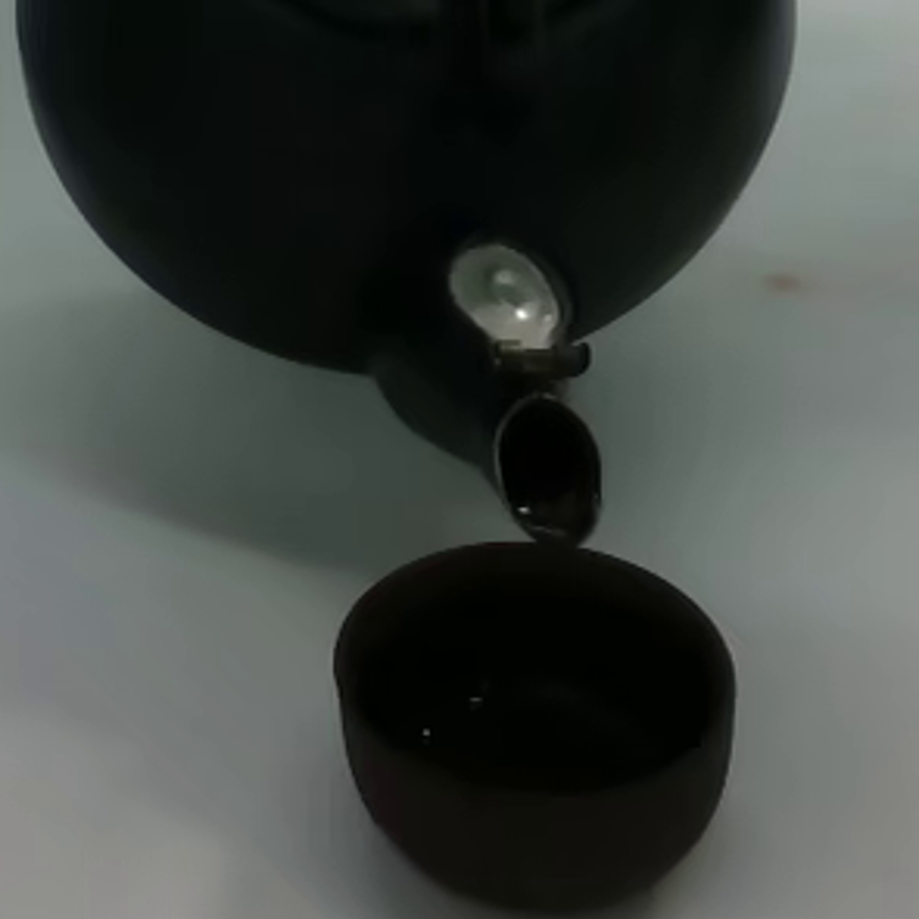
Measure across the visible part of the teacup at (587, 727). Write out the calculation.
Physical size: about 4.8 cm
Opposite edges: (344, 727), (733, 727)
Apparent size = 733 - 344 = 389 px
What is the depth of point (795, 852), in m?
0.25
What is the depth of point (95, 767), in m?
0.27
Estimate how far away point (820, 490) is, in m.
0.32
